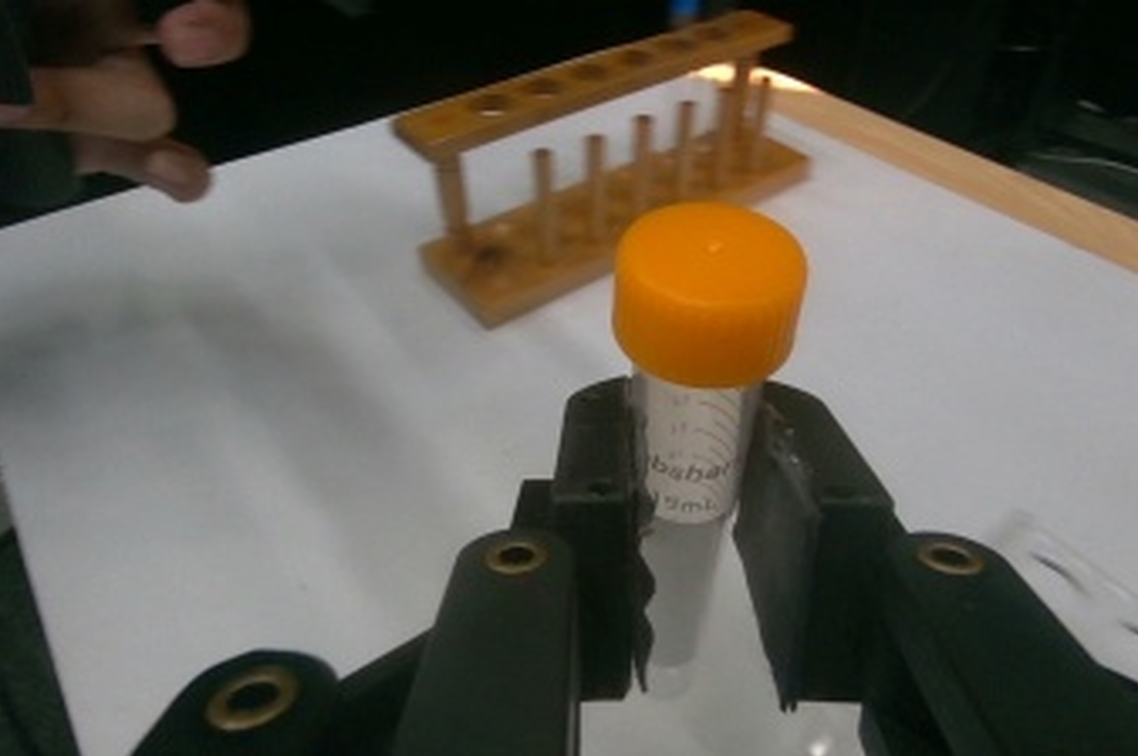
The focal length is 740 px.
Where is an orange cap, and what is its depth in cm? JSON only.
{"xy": [710, 278], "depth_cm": 6.3}
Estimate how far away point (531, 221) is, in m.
0.404
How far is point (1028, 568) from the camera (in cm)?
26.5
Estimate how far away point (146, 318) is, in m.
0.367
